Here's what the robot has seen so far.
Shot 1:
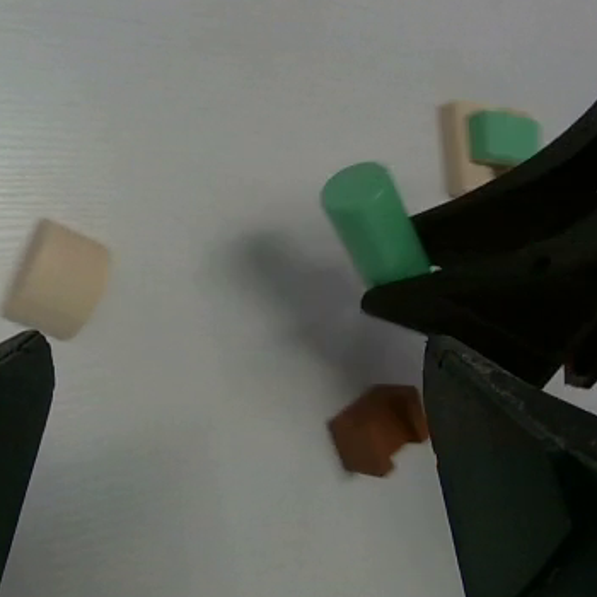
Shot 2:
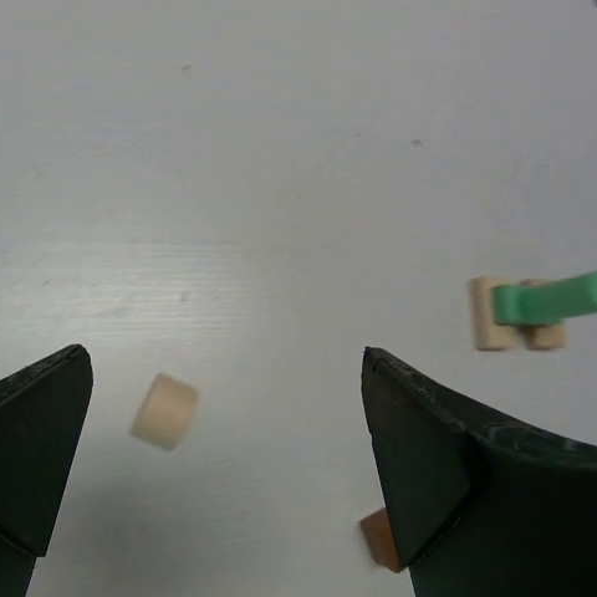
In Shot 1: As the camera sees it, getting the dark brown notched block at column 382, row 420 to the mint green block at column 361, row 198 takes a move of 0.9 in left, 4.2 in up and 3.0 in back.
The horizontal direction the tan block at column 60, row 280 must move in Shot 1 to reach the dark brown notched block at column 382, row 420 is right.
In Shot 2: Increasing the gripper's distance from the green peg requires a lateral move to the left.
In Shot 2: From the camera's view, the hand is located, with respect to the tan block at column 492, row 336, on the left.
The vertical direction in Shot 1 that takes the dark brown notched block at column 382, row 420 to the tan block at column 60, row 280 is up.
